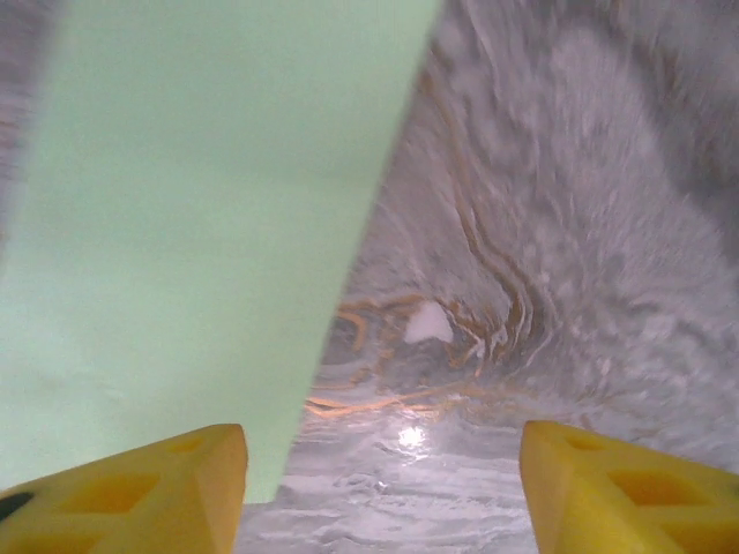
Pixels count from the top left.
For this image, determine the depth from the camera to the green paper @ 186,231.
0.142 m
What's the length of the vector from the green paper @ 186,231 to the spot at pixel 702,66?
0.230 m
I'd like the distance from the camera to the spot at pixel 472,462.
0.207 m
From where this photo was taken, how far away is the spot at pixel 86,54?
0.123 m
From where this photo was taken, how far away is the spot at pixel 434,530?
0.208 m
